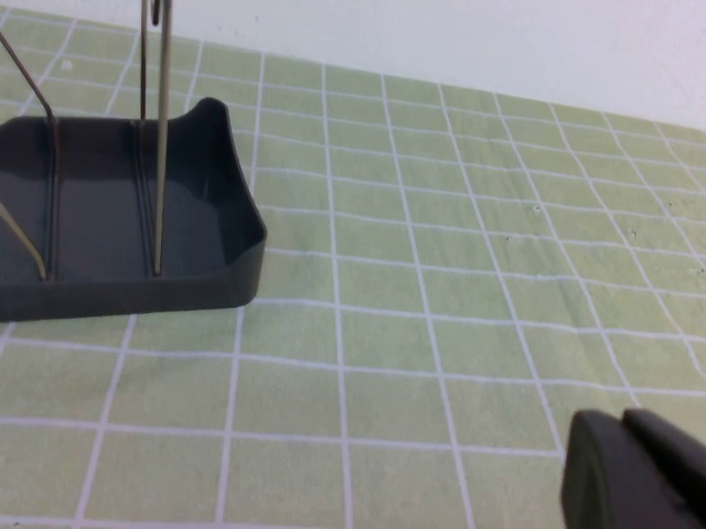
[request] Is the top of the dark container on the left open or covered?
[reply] Open
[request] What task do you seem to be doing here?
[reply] Can't tell from this view
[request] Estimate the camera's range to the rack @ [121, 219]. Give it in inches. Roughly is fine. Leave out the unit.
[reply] 14
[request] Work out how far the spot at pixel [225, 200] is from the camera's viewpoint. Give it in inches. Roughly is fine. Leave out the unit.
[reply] 15
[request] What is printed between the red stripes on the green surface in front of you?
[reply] The lines on the green surface are pale and form a grid; they aren't red stripes.
